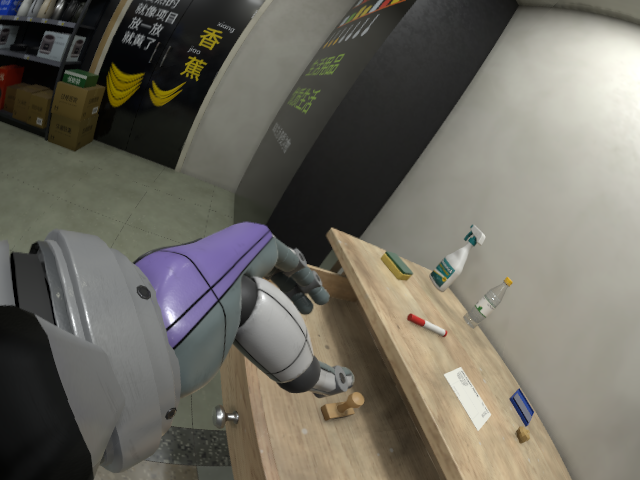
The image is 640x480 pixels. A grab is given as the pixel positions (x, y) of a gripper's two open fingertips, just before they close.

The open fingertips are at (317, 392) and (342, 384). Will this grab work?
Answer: No

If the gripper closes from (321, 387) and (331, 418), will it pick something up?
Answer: No

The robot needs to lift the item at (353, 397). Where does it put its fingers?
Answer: [[344, 393], [354, 416]]

